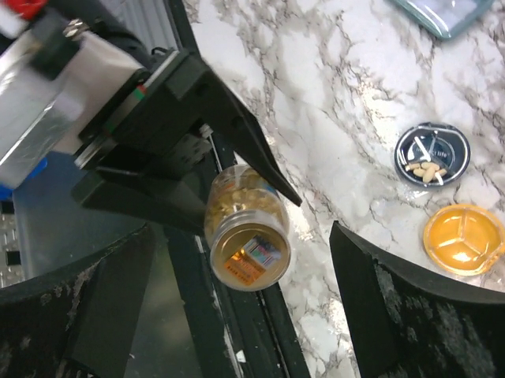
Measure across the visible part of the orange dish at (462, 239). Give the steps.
Actual span: about 7.6 cm
Edges: (438, 265), (491, 212)
Span in the image = sqrt((491 - 438)^2 + (265 - 212)^2) = 75 px
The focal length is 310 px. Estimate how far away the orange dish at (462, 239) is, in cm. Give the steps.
Distance from the camera = focal length * actual span / span in the image = 310 * 7.6 / 75 = 31.4 cm
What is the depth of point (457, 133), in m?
0.335
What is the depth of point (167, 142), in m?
0.189
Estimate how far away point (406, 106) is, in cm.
37.6
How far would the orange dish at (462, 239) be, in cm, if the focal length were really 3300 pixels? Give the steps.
Distance from the camera = focal length * actual span / span in the image = 3300 * 7.6 / 75 = 334.4 cm
